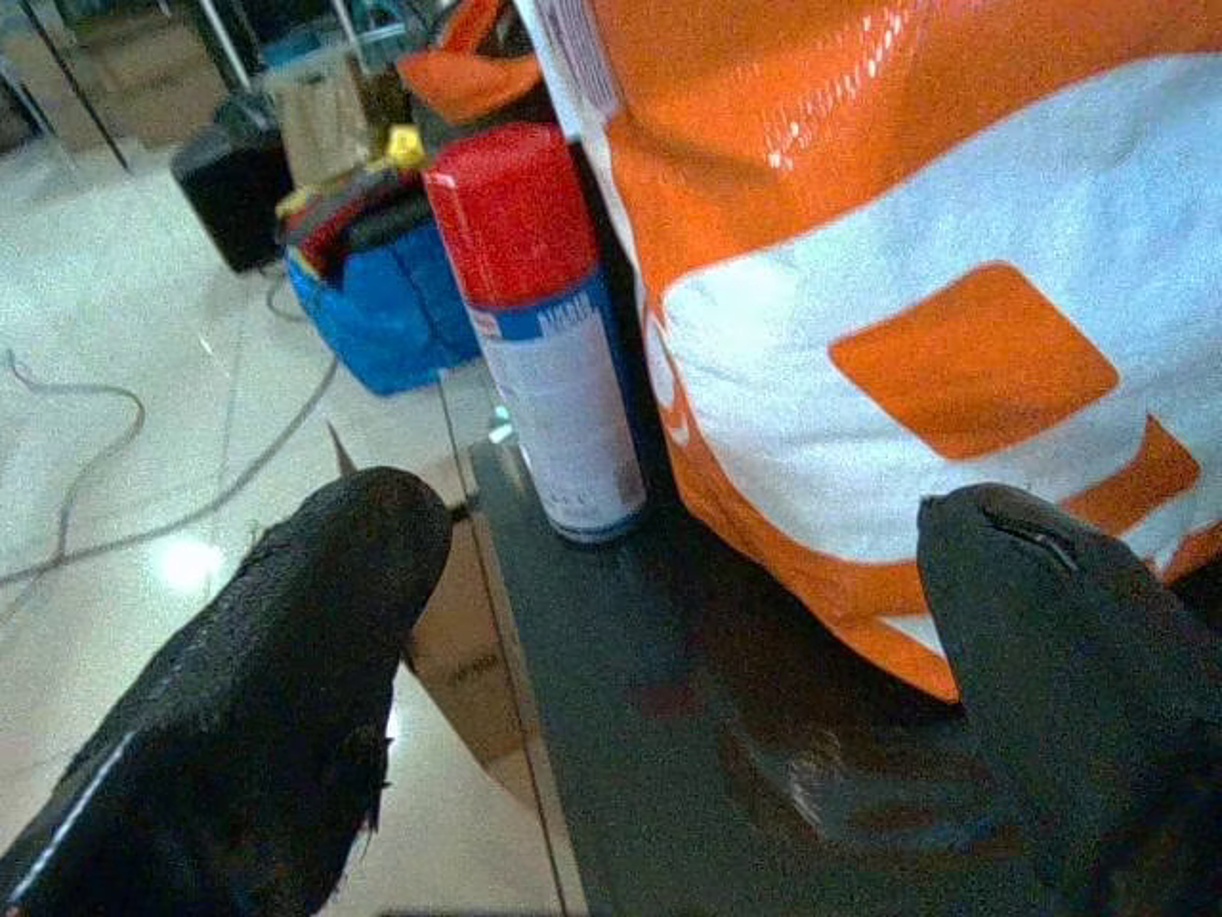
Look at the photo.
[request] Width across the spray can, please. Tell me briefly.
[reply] Approximately 5.7cm.
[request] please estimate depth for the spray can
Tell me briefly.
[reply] The depth is 28.9cm.
